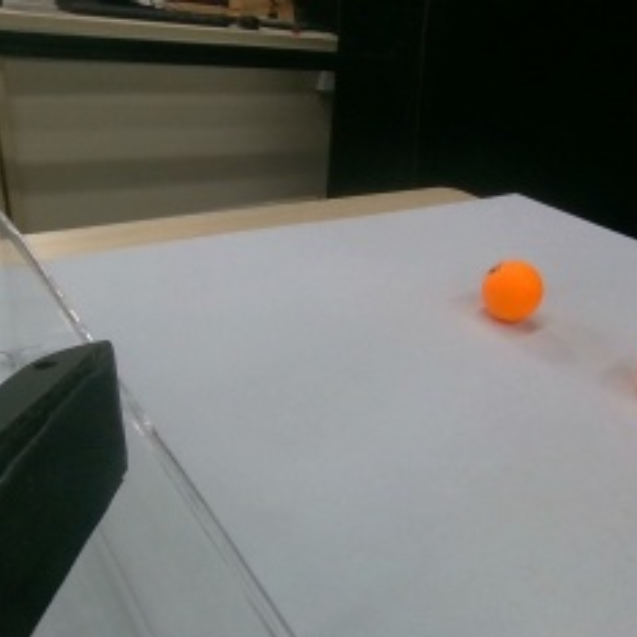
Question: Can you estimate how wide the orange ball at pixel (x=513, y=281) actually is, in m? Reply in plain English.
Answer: The true width of the orange ball at pixel (x=513, y=281) is 0.038 m.

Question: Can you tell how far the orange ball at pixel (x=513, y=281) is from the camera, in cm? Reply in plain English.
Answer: In this image, the depth of the orange ball at pixel (x=513, y=281) is roughly 37.9 cm.

